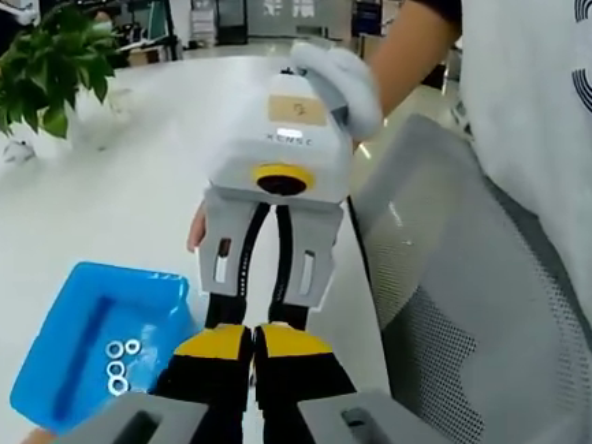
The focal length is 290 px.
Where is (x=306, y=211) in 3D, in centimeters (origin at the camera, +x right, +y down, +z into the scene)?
(0.7, -0.7, 17.6)

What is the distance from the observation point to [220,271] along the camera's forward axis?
6.47 inches

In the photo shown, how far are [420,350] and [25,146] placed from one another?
86.0 cm

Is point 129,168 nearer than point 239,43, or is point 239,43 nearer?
point 129,168

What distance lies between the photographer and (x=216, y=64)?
1.217 metres

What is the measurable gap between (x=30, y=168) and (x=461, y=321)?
812 mm

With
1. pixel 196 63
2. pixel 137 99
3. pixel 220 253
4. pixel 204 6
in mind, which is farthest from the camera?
pixel 204 6

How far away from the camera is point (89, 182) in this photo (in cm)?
41.1

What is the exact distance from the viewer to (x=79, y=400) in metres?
0.162

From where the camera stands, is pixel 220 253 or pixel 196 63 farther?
pixel 196 63

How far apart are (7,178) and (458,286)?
838 millimetres

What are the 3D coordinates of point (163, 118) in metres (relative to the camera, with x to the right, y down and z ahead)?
(-0.335, -0.265, 0.647)

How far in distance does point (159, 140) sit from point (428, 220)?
0.534 m

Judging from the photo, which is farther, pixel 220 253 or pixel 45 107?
pixel 45 107

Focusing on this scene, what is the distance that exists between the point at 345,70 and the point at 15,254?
0.459 meters

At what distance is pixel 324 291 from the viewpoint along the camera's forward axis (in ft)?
0.558

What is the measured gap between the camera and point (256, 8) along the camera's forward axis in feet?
15.489

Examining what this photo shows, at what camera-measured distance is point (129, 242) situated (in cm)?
32.1

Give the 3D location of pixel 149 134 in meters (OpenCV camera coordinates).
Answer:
(-0.327, -0.196, 0.569)

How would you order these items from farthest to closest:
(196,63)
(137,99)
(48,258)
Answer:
(196,63)
(137,99)
(48,258)

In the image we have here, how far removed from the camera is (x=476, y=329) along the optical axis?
234mm

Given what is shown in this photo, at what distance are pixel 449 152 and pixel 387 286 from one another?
169 mm

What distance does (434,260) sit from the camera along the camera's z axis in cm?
29.6
